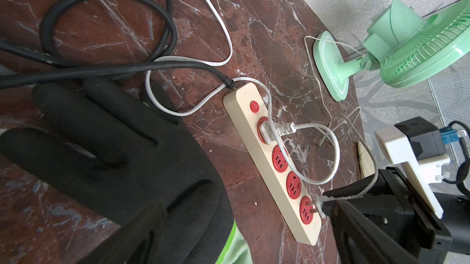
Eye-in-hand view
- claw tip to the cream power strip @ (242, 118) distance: 6 inches.
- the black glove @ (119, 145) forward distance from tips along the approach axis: 2 inches.
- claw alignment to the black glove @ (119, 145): Left: 4 inches, then up: 0 inches.
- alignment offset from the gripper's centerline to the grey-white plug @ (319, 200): Right: 4 inches, then down: 5 inches.
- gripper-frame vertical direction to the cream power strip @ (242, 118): Down.
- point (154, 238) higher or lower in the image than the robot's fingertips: Lower.
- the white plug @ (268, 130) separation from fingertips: 5 inches.
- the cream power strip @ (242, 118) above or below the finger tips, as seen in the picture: Above.
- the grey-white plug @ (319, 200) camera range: 9 inches.
